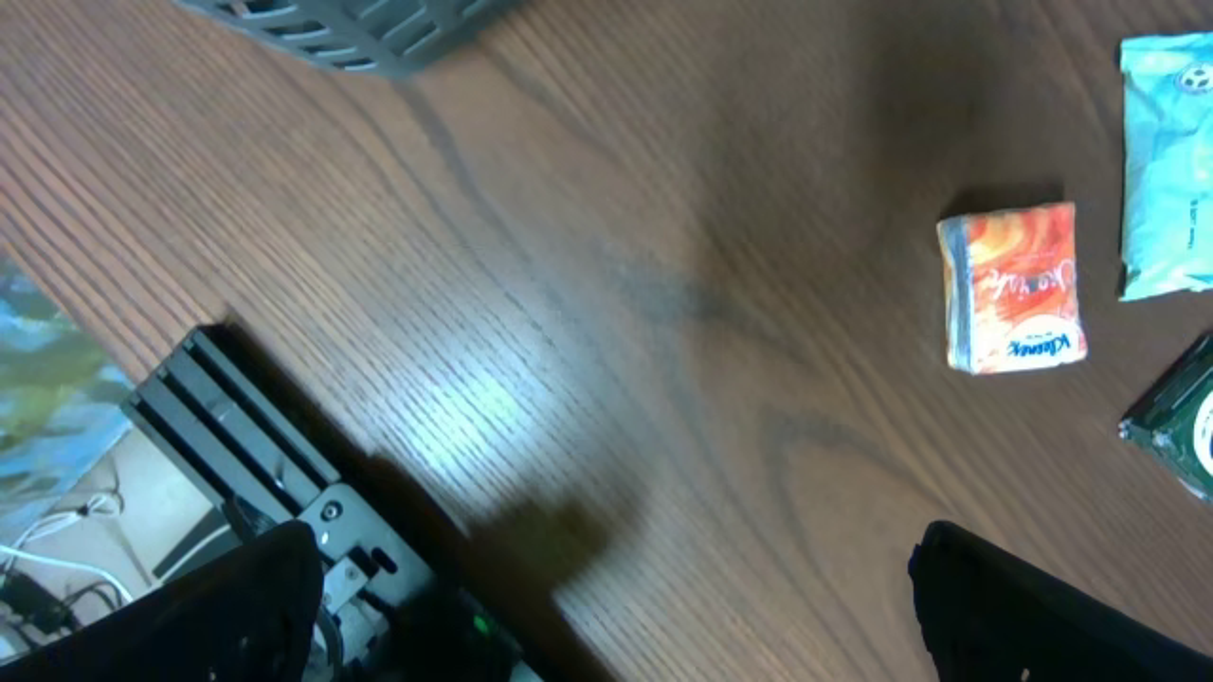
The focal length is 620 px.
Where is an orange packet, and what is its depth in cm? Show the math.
Location: (1009, 249)
Opposite edges: (1004, 213), (1019, 369)
Apparent size = √((1019 - 1004)² + (369 - 213)²) = 157 px
Actual size ≈ 7.1 cm
Depth = focal length · actual size / apparent size = 620 · 7.1 / 157 = 28.0 cm
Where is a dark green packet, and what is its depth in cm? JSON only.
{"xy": [1168, 419], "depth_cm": 28.6}
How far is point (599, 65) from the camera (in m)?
0.30
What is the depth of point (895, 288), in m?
0.30
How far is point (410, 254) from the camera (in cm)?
31.6
